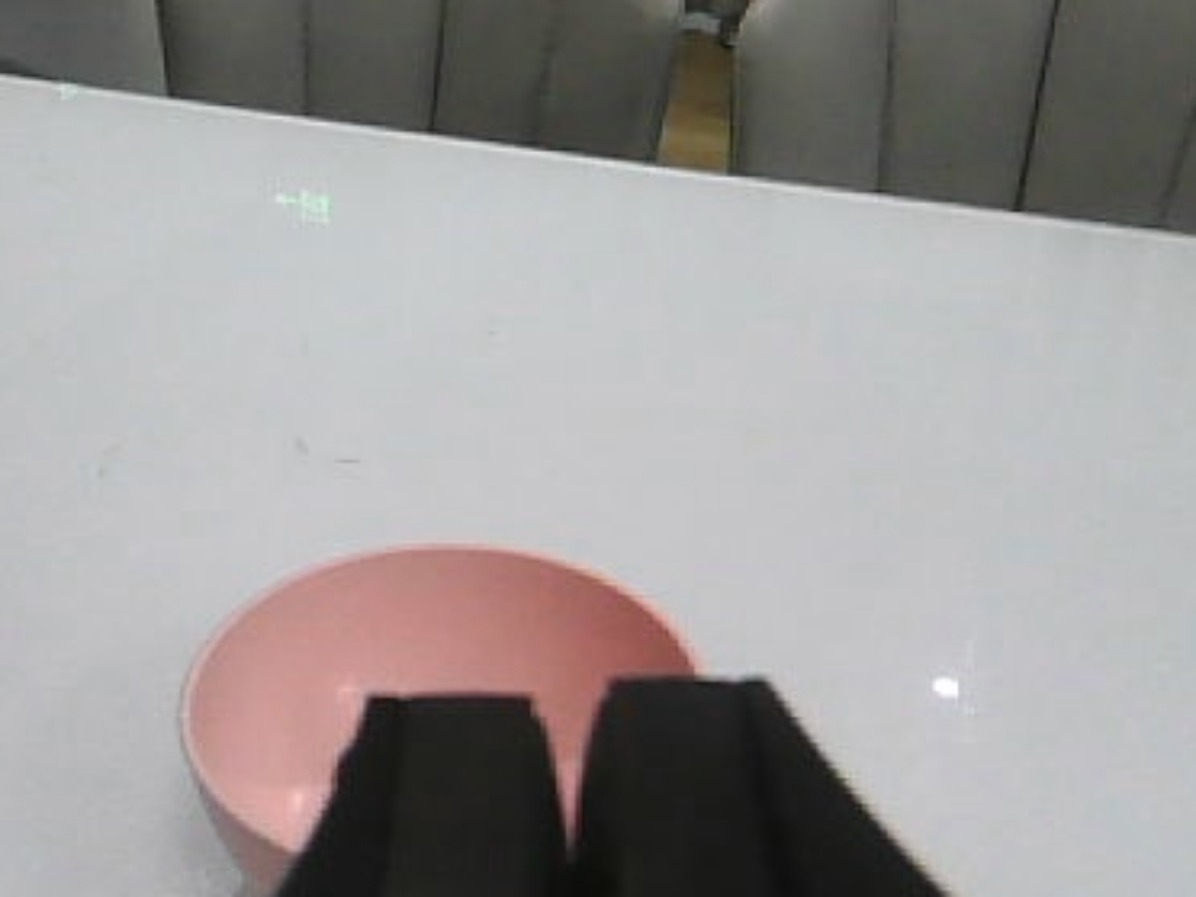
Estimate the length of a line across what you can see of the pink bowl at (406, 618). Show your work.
Physical span: about 13.0 cm
Edges: (191, 754), (669, 627)
Apparent span = sqrt((669 - 191)^2 + (754 - 627)^2) = 495 px
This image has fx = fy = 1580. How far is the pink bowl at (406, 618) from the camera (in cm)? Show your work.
Depth = focal length * physical span / apparent span = 1580 * 13.0 / 495 = 41.5 cm
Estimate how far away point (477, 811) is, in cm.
9.2
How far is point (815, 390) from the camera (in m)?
0.689
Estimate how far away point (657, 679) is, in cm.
11.1
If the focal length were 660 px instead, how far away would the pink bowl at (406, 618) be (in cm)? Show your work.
Depth = focal length * physical span / apparent span = 660 * 13.0 / 495 = 17.3 cm
